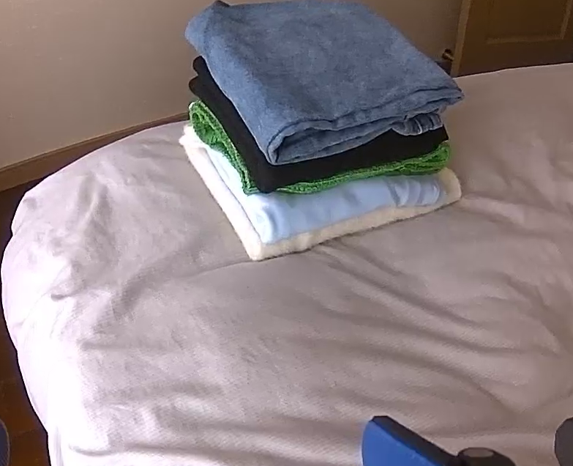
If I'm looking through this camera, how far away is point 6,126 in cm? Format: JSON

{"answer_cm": 141.0}

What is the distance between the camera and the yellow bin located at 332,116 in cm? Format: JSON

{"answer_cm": null}

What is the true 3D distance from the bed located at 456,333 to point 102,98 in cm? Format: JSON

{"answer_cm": 129.6}

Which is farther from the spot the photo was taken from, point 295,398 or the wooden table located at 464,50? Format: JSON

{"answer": null}

